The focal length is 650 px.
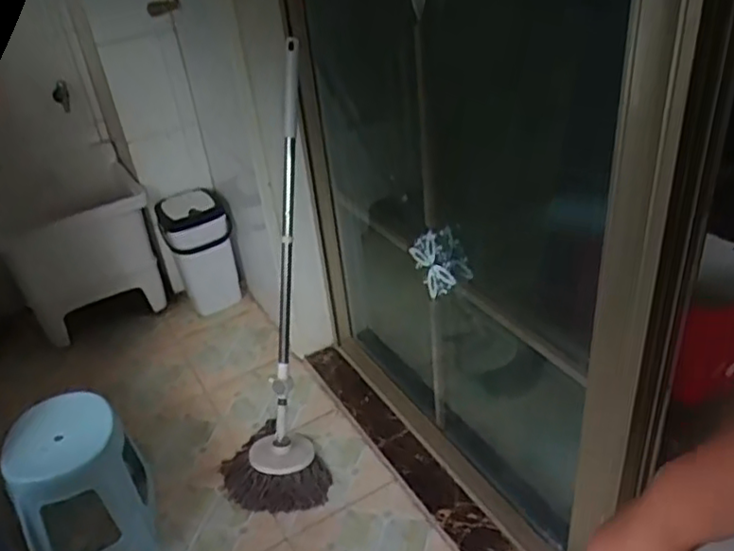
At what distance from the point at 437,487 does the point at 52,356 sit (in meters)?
1.302

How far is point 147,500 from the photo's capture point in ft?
4.810

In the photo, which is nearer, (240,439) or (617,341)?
(617,341)

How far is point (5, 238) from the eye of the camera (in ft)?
6.143

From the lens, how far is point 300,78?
4.921ft

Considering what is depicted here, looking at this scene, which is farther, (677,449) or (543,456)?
(543,456)

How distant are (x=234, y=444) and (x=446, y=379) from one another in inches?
23.16

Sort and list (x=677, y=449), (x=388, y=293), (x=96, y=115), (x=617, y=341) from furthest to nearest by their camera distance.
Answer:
(x=96, y=115) > (x=388, y=293) > (x=677, y=449) > (x=617, y=341)

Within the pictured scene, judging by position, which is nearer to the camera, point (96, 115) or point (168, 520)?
point (168, 520)

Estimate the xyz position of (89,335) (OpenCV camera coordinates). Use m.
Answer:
(-0.893, 0.193, 2.106)

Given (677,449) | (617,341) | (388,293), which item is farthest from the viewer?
(388,293)

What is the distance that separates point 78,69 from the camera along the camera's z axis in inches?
80.60

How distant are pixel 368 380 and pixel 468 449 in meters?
0.337

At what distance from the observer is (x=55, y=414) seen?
1.378 metres

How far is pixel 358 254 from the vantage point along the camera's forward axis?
1.808 metres

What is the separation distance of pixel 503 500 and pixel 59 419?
954 millimetres

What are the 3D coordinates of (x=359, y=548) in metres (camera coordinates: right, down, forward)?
(-0.016, 0.596, 1.430)

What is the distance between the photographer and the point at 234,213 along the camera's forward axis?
2.154m

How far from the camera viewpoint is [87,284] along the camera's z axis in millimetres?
2044

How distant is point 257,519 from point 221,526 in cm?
8.2

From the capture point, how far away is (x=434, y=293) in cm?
130.6

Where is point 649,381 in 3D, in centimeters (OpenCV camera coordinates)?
(45.4, 17.0, 105.3)

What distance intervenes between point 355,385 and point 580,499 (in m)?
0.746
